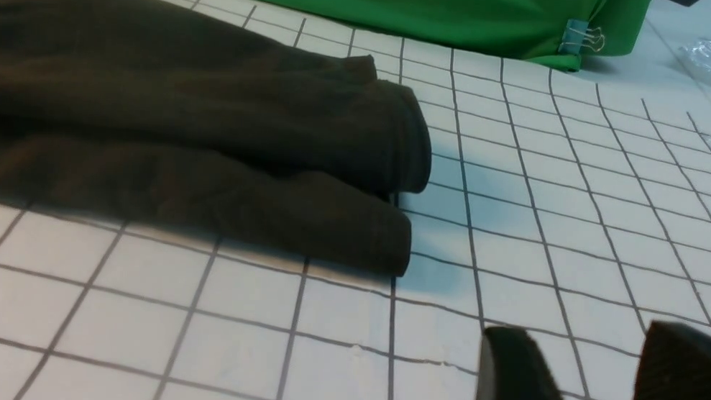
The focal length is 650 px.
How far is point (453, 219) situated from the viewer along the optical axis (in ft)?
1.336

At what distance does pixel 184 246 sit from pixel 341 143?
100mm

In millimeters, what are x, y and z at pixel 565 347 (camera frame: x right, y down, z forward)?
(108, 76, 337)

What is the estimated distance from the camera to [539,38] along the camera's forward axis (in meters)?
0.631

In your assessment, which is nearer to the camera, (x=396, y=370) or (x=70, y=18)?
(x=396, y=370)

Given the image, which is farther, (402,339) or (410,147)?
(410,147)

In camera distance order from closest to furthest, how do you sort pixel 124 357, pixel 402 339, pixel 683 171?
1. pixel 124 357
2. pixel 402 339
3. pixel 683 171

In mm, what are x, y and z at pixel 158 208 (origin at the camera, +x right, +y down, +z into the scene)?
(-99, 4, 326)

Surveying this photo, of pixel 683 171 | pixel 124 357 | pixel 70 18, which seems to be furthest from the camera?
pixel 683 171

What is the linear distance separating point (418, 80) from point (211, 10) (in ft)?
0.636

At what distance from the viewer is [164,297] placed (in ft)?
0.988

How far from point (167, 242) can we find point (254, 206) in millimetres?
48

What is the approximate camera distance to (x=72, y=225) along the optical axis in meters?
0.325

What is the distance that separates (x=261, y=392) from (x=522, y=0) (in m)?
0.477

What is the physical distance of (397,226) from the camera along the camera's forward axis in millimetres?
341

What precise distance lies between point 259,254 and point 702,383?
260 millimetres

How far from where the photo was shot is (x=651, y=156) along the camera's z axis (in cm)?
54.5

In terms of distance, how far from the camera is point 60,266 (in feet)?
0.990

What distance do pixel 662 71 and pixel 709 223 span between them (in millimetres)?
313

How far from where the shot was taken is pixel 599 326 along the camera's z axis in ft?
1.167

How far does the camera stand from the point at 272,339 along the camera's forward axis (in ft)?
0.970

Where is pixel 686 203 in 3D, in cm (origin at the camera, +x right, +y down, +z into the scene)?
(24.7, 0.3, 49.1)
